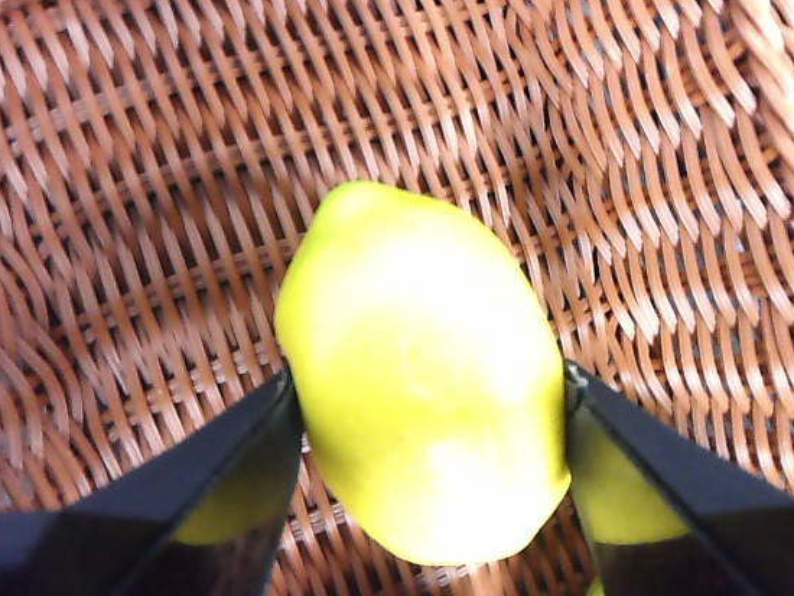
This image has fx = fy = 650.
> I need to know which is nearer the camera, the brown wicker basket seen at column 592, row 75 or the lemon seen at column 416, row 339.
The lemon, by the look of it.
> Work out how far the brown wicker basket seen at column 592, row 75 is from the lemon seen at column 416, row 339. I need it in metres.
My estimate is 0.086 m.
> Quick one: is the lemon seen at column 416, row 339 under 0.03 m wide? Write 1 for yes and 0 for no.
0
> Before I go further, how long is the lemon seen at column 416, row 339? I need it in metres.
It's 0.074 m long.
